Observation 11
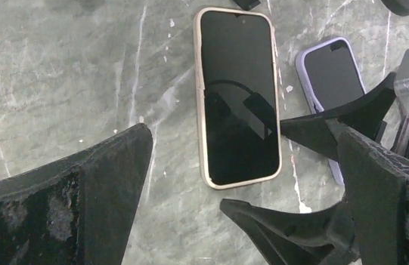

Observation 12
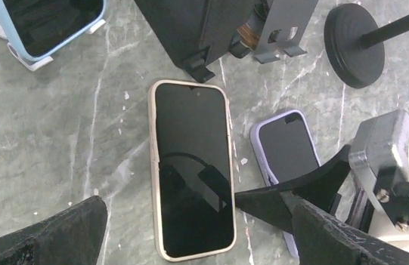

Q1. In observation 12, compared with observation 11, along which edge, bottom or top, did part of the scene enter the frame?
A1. top

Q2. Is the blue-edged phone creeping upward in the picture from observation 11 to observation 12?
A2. no

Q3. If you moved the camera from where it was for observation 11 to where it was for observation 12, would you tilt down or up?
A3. up

